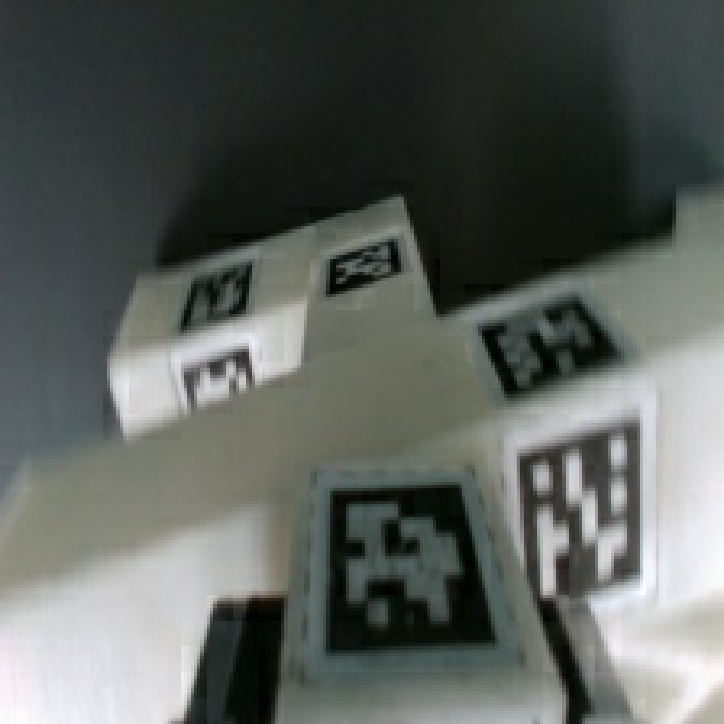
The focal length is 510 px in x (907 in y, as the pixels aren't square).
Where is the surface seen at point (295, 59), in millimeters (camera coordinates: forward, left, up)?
(160, 22, 52)

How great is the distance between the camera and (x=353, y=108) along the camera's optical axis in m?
0.163

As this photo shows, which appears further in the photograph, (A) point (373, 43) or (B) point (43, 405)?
(B) point (43, 405)

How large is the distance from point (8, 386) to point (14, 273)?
0.024m

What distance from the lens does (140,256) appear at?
0.171 metres

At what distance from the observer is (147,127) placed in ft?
0.533

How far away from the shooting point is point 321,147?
0.165 m

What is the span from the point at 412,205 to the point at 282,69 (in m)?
0.048

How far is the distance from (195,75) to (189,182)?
0.019 meters

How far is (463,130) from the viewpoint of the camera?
0.542 feet

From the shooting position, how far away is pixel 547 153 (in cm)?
16.8

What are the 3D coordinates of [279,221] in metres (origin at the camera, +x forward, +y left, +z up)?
(0.169, 0.029, 0.025)

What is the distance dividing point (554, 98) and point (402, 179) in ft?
0.165

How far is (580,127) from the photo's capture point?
16.6 centimetres

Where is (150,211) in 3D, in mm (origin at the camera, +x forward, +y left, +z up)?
(168, 71, 27)

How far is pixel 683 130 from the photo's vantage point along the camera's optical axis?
0.167 m

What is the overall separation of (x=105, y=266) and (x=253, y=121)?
0.189 ft

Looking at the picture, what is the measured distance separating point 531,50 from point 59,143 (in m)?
0.150

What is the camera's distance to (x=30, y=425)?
0.596 ft
